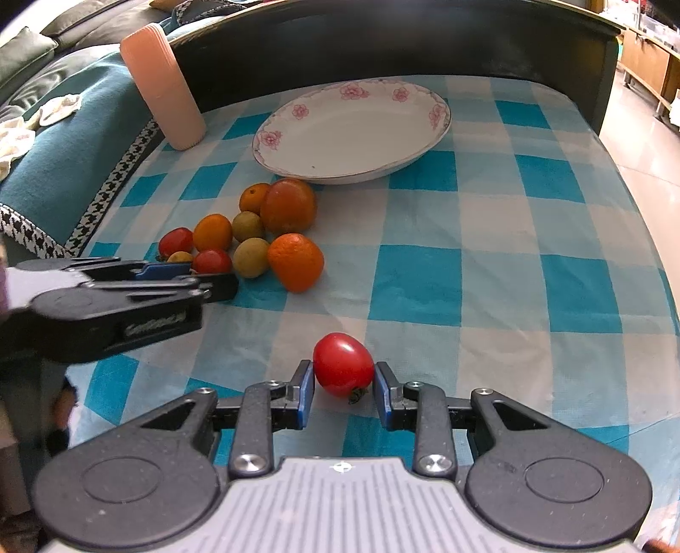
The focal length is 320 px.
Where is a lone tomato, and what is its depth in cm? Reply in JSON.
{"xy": [344, 365], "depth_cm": 13.1}
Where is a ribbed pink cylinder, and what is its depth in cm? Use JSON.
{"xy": [164, 87], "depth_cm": 27.6}
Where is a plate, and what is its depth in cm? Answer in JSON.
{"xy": [298, 160], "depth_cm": 27.2}
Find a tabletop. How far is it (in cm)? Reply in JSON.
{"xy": [488, 238], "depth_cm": 19.8}
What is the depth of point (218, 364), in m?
0.193
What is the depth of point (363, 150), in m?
0.263
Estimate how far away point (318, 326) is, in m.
0.193
